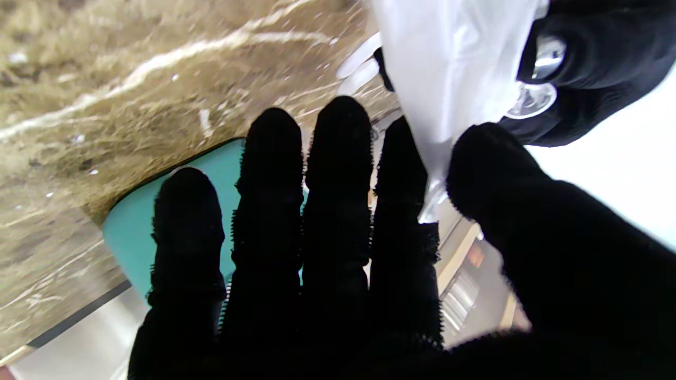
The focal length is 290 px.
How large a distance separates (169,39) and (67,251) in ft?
0.67

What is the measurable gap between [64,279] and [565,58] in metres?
0.39

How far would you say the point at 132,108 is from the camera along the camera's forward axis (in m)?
0.14

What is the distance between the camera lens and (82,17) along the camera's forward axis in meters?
0.09

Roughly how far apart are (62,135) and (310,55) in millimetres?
160

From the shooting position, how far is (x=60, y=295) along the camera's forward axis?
0.29 metres

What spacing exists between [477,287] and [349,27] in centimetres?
78.9

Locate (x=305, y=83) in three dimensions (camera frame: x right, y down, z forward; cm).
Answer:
(-2.0, -9.4, 25.6)

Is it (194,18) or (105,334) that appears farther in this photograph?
(105,334)

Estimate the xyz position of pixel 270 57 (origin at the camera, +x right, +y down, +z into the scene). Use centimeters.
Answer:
(-3.7, -8.5, 18.6)

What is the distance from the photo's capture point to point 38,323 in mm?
322

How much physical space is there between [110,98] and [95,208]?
109 millimetres

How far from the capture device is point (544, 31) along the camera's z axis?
95mm

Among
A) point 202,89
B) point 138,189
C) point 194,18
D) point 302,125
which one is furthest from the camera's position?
point 302,125

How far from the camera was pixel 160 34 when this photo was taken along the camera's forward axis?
0.392 ft

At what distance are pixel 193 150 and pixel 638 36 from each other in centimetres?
24.7

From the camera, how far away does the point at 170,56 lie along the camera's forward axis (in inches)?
5.20

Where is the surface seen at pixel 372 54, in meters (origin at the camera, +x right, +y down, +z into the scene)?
(0.045, -0.137, 0.294)

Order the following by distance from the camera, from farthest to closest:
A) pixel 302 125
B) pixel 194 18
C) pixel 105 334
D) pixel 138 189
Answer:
pixel 105 334 → pixel 302 125 → pixel 138 189 → pixel 194 18

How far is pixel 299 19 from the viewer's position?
172 millimetres

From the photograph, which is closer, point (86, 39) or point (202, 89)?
point (86, 39)

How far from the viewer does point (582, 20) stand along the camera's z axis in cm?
9.7

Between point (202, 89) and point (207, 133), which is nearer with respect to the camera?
point (202, 89)
